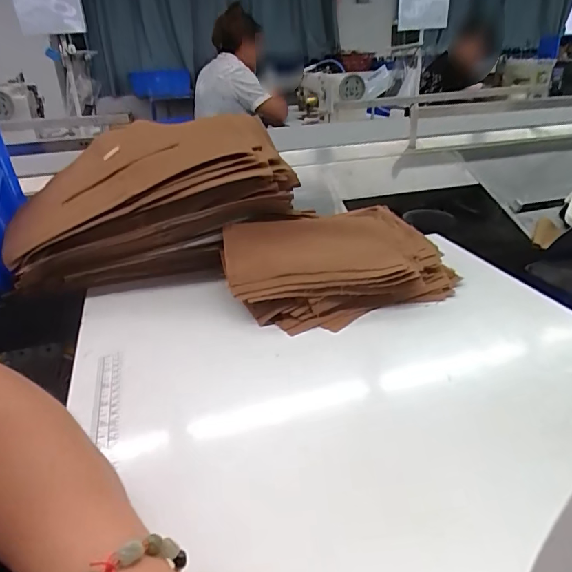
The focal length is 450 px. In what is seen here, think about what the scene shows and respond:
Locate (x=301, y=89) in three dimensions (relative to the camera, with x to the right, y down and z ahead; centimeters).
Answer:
(7.1, -93.2, 211.8)

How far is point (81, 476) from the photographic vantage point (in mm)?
270

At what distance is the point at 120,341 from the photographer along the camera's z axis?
50.3 cm

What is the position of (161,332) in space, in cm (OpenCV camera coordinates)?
(-14.3, 5.3, 51.2)

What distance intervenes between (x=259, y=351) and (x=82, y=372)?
18.3 cm

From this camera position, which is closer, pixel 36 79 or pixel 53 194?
pixel 53 194

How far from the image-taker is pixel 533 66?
7.234ft

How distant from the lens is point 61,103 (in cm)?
170.1

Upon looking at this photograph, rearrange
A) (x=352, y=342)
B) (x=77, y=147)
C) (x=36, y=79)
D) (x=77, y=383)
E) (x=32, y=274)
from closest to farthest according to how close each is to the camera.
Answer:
1. (x=77, y=383)
2. (x=352, y=342)
3. (x=32, y=274)
4. (x=77, y=147)
5. (x=36, y=79)

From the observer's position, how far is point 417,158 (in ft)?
3.498

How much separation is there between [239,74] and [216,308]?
1599 millimetres

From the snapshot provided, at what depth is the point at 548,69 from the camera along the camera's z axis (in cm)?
210.9

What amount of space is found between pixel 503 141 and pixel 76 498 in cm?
120.3

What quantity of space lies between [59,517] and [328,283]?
1.142ft

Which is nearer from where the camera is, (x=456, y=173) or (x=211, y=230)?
(x=211, y=230)

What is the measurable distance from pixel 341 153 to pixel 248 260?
2.024ft

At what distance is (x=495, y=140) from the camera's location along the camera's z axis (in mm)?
1138

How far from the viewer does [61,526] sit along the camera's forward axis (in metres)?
0.234

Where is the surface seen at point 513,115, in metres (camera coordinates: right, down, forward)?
(0.573, -0.430, 1.148)

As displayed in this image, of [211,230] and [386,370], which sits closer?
[386,370]

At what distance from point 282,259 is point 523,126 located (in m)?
0.935

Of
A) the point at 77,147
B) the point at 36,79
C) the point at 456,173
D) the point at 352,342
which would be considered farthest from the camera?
the point at 36,79

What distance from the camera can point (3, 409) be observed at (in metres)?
0.286
